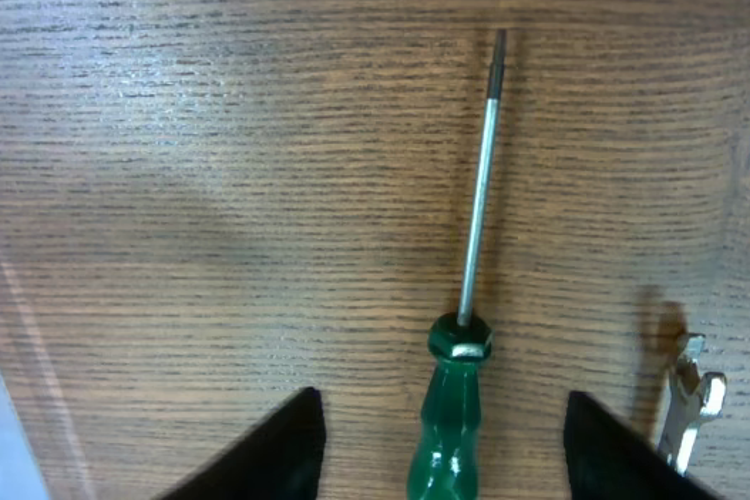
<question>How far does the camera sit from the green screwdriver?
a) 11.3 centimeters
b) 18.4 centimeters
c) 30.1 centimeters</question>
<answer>a) 11.3 centimeters</answer>
